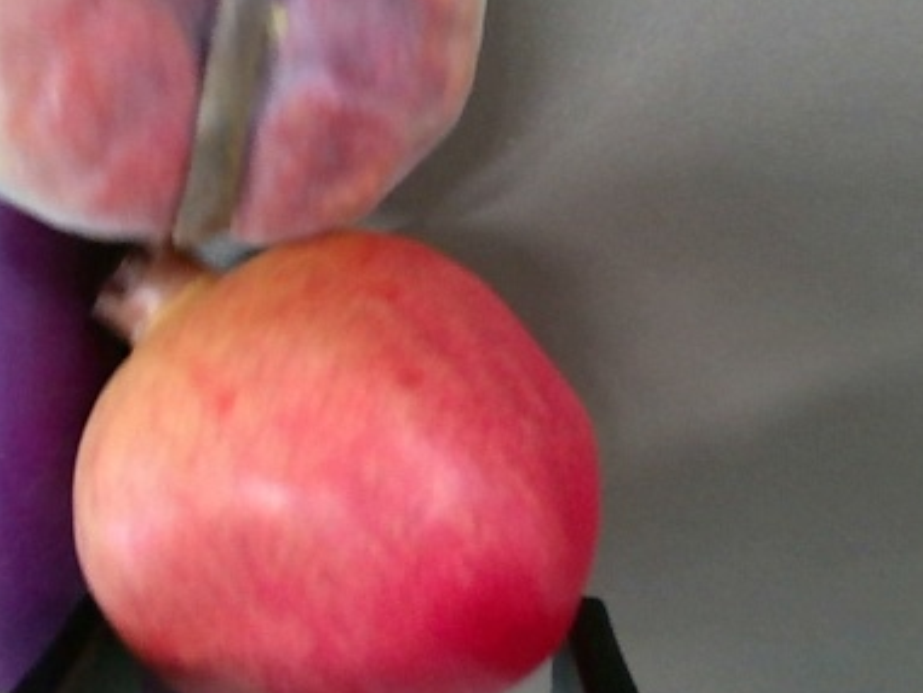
Gripper frame: the red apple at 337,485's up/down offset from the tool axis in centimetres? Roughly is fine.
4 centimetres up
